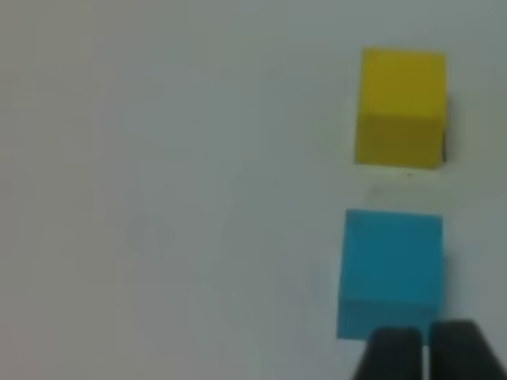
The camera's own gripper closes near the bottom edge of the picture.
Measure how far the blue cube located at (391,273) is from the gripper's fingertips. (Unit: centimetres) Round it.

~24 centimetres

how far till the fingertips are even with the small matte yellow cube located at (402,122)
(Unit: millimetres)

~278 millimetres

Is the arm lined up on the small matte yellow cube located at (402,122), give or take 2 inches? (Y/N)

N

